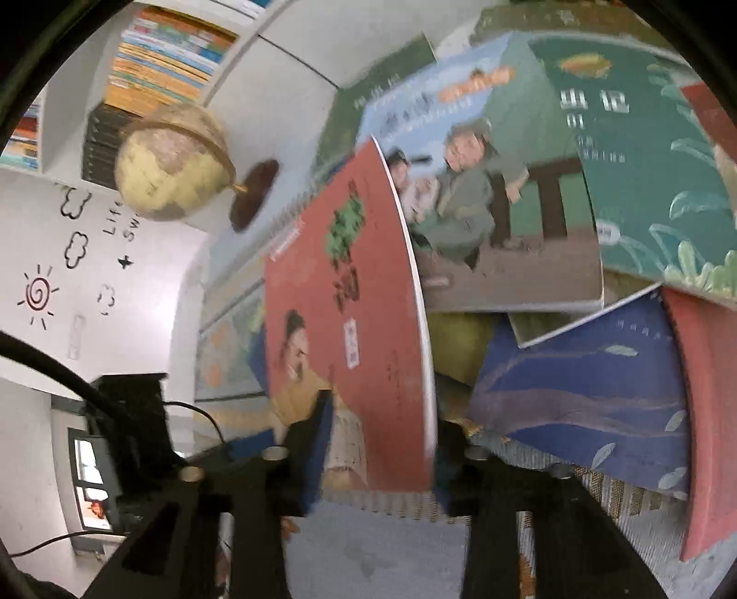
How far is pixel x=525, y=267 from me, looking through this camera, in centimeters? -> 9.0 centimeters
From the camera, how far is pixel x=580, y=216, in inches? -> 3.0 inches
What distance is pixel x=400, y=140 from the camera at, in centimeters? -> 15.5 centimeters
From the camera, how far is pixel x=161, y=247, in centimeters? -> 140.1 centimeters
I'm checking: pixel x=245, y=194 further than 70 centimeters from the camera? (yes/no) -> No
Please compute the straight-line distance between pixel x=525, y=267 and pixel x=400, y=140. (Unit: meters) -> 0.124 meters
